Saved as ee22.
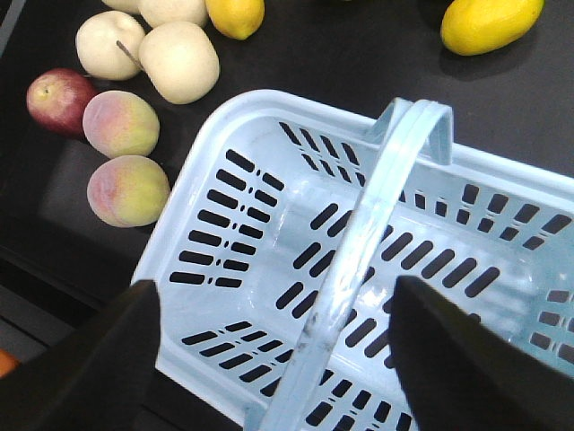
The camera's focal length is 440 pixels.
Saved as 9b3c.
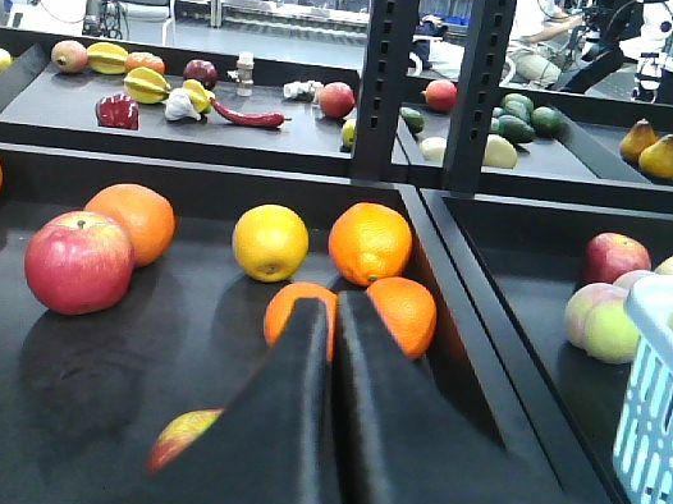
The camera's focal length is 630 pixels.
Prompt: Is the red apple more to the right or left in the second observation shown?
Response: left

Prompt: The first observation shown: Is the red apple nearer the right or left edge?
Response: left

